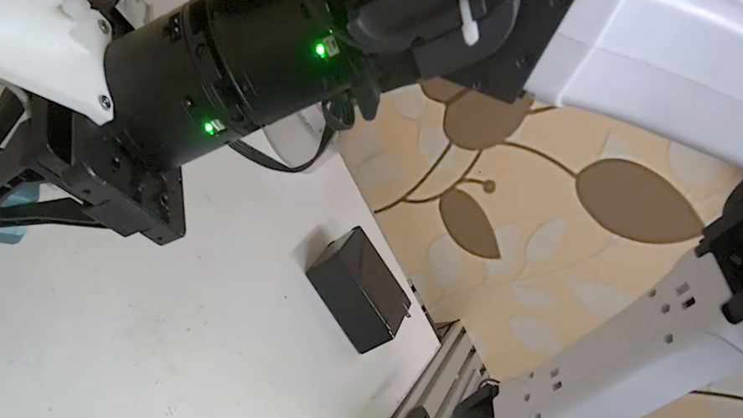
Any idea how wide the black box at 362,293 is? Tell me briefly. That'd be about 7.5 cm.
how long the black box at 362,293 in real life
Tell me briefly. Looks like 10.5 cm.
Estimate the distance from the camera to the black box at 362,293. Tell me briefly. The depth is 54.6 cm.
